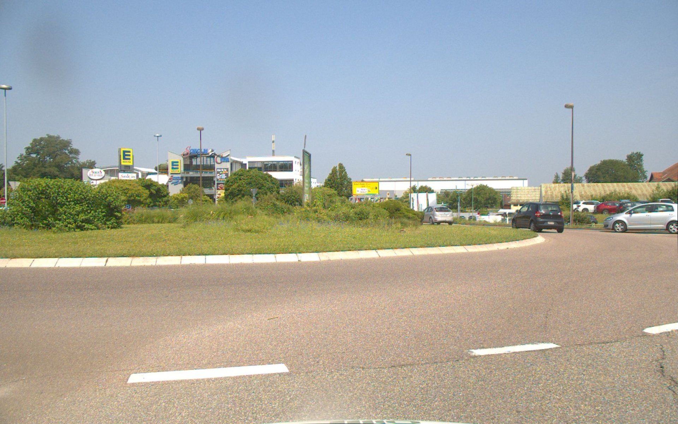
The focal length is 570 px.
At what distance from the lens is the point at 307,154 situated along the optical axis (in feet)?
88.9

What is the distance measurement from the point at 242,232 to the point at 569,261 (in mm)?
9245

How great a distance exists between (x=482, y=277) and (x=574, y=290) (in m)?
1.80

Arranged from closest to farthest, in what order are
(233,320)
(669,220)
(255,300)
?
(233,320), (255,300), (669,220)

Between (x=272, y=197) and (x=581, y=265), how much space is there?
48016 millimetres

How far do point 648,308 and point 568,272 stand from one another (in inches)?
132

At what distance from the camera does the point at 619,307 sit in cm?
806

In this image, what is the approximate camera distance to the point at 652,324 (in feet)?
23.2

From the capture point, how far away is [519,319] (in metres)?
7.19

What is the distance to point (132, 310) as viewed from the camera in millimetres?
7616

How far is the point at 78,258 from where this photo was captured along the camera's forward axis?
12.2 metres

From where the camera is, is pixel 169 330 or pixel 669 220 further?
pixel 669 220

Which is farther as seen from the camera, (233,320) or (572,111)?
(572,111)

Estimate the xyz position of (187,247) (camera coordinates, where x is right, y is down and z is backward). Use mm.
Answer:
(-3765, 882, -13663)

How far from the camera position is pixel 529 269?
1157cm

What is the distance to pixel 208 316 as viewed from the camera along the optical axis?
7.35 m

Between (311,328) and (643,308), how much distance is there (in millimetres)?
4709

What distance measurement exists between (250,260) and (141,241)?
442 cm

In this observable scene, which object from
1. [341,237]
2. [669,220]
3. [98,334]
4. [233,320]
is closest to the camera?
[98,334]

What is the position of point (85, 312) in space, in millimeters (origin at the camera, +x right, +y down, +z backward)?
(-3386, 1296, -7470)

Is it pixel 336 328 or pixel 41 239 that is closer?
pixel 336 328

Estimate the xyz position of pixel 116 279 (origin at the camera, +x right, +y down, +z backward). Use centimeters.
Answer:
(-406, 121, -1015)

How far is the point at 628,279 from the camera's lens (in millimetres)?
10572
